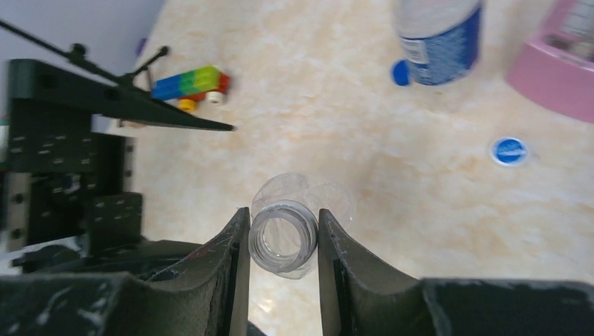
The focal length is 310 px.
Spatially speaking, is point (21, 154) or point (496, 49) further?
point (496, 49)

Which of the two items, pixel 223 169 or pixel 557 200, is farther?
pixel 223 169

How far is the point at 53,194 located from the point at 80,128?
45mm

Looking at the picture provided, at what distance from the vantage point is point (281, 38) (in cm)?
48.8

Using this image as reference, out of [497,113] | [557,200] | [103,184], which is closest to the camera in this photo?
[103,184]

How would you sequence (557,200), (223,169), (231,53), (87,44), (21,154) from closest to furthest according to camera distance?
(21,154)
(557,200)
(223,169)
(231,53)
(87,44)

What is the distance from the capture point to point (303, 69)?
452mm

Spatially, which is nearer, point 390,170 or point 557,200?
point 557,200

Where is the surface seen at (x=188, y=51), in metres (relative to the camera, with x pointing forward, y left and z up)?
(0.594, 0.209, 0.226)

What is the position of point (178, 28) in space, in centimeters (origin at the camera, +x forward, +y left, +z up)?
(62.9, 24.4, 28.6)

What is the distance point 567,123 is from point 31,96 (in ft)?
1.363

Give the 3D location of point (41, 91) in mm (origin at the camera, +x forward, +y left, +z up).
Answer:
(161, 136, 41)

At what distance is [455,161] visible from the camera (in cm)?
32.7

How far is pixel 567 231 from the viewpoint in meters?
0.271

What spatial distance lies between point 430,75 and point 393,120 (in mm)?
99

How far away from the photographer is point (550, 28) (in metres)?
0.251

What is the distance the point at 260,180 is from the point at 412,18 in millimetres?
288

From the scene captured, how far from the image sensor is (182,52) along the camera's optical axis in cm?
60.2

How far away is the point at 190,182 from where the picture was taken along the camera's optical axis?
0.506 metres

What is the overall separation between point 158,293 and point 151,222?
555 mm

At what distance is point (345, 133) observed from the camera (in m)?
0.396

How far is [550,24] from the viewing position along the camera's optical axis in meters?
0.249

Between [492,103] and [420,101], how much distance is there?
72mm
